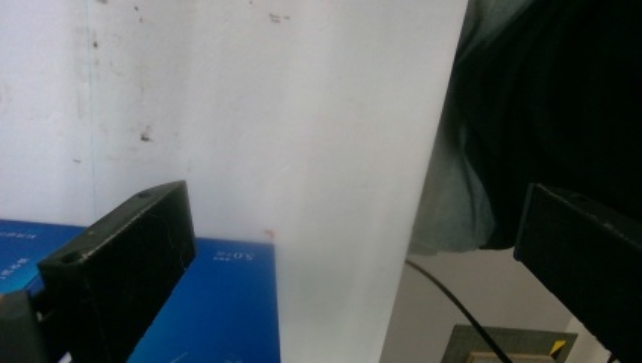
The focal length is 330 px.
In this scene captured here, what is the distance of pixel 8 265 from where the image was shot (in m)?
0.21

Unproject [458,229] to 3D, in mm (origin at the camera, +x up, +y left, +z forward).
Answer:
(-63, -183, 440)

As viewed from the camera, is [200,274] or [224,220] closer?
[200,274]

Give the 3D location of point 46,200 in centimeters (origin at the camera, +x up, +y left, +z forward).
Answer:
(-1.5, 22.9, 27.2)

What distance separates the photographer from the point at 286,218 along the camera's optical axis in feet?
1.02

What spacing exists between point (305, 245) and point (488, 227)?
0.27 m

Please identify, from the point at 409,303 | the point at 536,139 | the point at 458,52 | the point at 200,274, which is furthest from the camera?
the point at 409,303

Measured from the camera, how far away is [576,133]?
32.0cm

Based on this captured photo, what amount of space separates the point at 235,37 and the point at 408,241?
9.93 inches

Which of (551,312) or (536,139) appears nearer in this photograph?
(536,139)

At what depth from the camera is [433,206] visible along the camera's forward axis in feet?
1.41

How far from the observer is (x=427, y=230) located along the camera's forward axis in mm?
437

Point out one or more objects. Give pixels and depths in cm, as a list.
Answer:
- blue box [220,301]: 22.0 cm

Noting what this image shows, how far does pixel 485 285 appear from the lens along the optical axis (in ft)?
3.83

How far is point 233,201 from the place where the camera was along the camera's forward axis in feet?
0.98

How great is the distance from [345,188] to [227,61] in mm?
152

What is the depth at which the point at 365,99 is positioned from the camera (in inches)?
11.53

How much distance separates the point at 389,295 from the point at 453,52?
25.4cm
